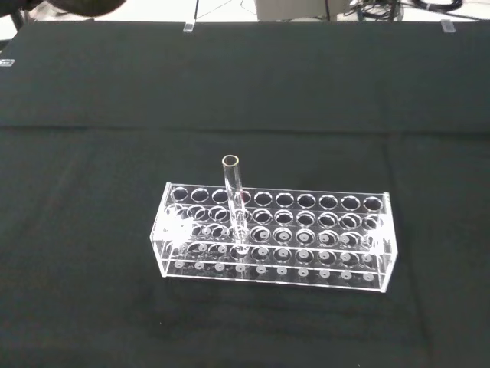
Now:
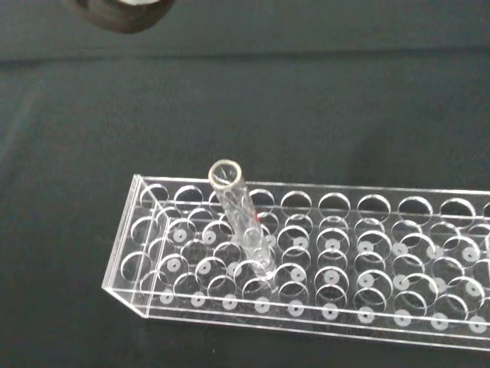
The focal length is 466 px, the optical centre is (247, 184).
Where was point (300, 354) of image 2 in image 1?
[263, 292]
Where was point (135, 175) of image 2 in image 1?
[167, 182]
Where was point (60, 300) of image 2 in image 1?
[106, 266]
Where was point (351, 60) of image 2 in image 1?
[297, 134]
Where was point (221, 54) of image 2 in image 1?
[213, 128]
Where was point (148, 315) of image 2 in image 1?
[166, 274]
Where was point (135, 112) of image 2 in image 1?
[155, 159]
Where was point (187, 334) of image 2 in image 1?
[192, 283]
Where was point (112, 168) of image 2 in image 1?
[140, 191]
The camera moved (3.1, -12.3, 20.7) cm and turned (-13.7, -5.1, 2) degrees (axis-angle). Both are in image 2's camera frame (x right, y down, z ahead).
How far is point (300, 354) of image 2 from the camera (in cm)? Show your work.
Match in image 1: (263, 292)
Lens distortion: small
Without the rotation = (263, 292) rotated by (13.7, 5.1, -2) degrees = (306, 178)
Disparity in y = 178 - 354 = -176 px
Pixels from centre = 178 - 184 = -6 px
Depth = (focal length · move down - pixels from centre · move ahead) / disparity = (466 · (-12.3) - (-6) · 20.7) / (-176) = (-5731.8 - (-124.2)) / (-176) = -5607.6 / (-176) = 31.9 cm
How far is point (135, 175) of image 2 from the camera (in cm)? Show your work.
Match in image 1: (167, 182)
Lens distortion: small
Without the rotation = (167, 182) rotated by (13.7, 5.1, -2) degrees = (206, 71)
Disparity in y = 71 - 175 = -104 px
Pixels from centre = 71 - 184 = -113 px
Depth = (focal length · move down - pixels from centre · move ahead) / disparity = (466 · (-12.3) - (-113) · 20.7) / (-104) = (-5731.8 - (-2339.1)) / (-104) = -3392.7 / (-104) = 32.6 cm
